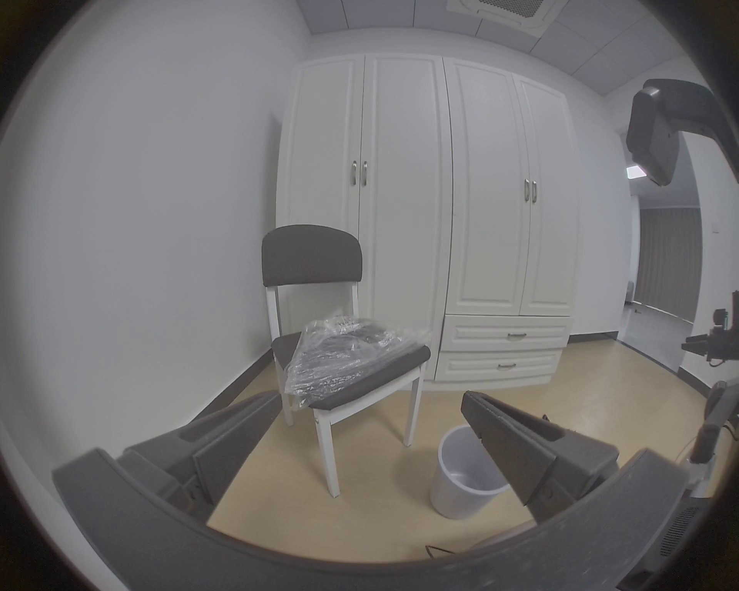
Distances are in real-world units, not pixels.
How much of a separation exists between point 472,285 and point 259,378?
123.4 centimetres

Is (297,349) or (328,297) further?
(328,297)

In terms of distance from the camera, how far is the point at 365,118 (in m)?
0.709

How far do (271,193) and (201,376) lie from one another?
1.080m

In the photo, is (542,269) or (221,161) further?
(542,269)

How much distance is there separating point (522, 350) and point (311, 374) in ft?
3.483

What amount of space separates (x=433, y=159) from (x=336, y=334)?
80.7cm

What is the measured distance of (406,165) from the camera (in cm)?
74.8

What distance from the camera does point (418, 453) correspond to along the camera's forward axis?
0.617 m

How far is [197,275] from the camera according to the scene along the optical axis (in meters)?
0.631

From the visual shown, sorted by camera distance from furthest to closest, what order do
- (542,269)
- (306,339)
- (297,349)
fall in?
(542,269) > (306,339) > (297,349)

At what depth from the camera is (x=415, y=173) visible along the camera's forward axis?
752mm

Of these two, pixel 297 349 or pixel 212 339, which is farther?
pixel 212 339

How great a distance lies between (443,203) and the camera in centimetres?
77.0

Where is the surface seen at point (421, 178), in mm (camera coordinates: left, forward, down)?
(-222, 754, -499)

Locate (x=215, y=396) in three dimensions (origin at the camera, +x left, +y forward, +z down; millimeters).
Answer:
(694, 704, 455)

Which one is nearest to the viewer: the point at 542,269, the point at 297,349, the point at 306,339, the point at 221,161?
the point at 297,349

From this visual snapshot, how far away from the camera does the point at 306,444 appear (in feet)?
2.113

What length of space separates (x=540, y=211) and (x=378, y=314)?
93.2 centimetres

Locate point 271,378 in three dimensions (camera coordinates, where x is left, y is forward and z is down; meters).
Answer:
(0.569, 1.039, 0.476)

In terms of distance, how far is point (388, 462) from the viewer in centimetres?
58.5

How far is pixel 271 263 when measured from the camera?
580 millimetres

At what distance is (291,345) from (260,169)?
40.46 inches
